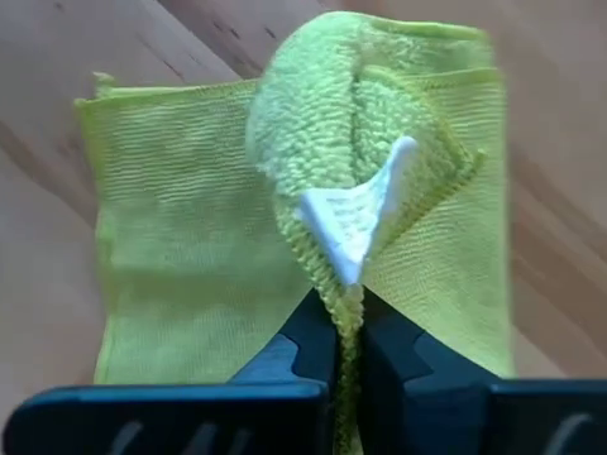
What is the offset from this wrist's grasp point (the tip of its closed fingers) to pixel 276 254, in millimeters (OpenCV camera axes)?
(-21, -7, 70)

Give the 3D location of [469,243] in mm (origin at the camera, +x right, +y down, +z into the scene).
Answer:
(68, 7, 169)

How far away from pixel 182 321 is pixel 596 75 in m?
0.202

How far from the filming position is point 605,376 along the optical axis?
0.171 m

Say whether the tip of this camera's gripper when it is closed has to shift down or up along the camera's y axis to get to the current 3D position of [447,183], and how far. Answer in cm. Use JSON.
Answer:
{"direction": "up", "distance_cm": 3.1}

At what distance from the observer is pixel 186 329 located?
0.187m

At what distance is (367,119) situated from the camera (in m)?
0.107

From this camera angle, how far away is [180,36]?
180 millimetres

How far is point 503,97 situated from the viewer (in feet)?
0.545

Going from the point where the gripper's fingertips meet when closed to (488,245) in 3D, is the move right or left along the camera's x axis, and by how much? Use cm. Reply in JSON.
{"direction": "right", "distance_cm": 6.7}

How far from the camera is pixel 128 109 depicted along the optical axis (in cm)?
18.2

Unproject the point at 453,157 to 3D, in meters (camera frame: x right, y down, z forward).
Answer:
(0.041, -0.019, 0.112)

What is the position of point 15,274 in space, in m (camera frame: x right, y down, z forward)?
(-0.141, 0.023, 0.197)

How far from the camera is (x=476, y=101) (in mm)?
164

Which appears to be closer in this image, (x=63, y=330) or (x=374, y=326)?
(x=374, y=326)

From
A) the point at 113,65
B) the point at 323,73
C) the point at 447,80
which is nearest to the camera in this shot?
the point at 323,73

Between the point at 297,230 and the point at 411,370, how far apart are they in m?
0.040

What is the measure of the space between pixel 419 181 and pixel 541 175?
92mm

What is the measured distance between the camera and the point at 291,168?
0.098 meters

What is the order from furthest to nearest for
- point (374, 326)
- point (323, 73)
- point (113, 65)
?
1. point (113, 65)
2. point (323, 73)
3. point (374, 326)

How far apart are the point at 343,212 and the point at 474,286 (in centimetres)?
10.5

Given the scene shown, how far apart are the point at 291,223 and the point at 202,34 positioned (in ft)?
0.415

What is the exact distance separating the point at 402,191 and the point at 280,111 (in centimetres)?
3.8

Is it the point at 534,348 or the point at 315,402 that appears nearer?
the point at 315,402

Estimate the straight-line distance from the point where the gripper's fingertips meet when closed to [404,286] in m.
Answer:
0.061

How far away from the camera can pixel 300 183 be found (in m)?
0.096

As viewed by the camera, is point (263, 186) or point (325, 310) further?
point (263, 186)
